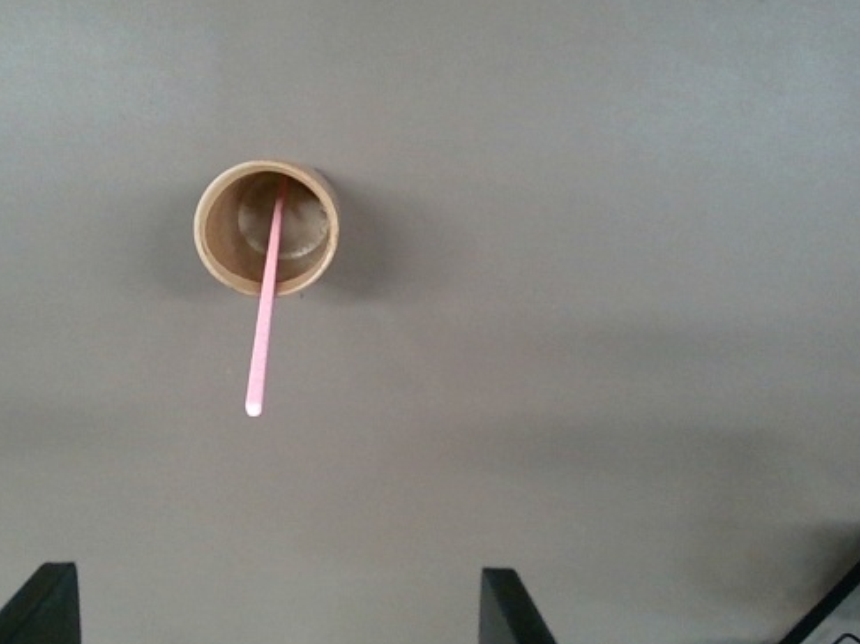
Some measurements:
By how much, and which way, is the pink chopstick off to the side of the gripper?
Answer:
left 0.027 m
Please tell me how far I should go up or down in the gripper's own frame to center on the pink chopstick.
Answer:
up 0.004 m
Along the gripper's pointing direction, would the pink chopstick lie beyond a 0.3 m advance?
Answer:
no
